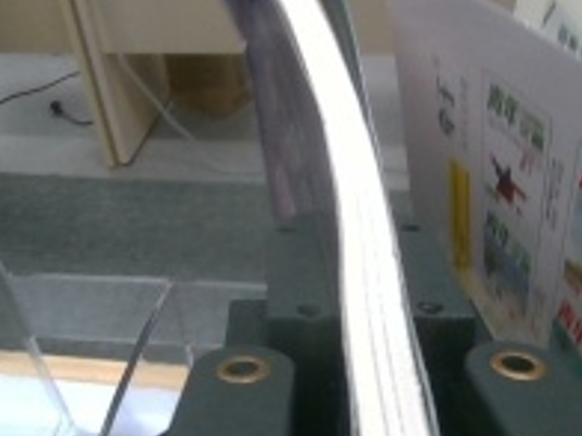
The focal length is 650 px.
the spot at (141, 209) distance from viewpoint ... 160.1 cm.
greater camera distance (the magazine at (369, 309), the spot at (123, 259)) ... The spot at (123, 259).
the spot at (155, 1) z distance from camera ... 145.8 cm.
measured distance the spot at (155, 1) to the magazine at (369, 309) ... 150.3 cm.
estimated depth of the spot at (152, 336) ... 29.7 cm.
